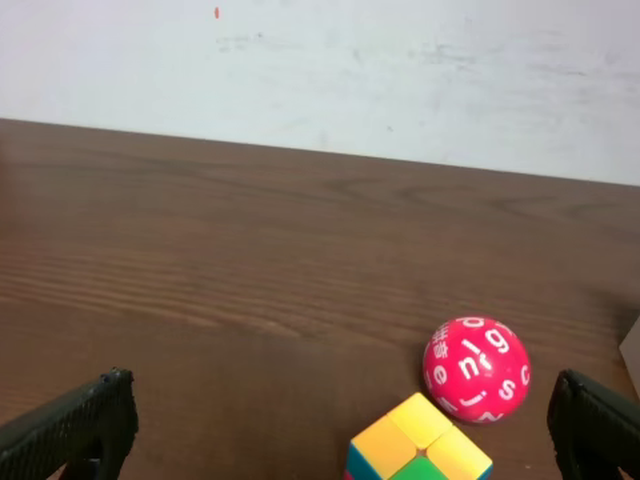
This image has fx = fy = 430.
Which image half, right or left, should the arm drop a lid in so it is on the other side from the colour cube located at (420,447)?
Left.
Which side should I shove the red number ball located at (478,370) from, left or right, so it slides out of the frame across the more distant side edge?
Right.
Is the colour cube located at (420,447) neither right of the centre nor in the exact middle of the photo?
No.
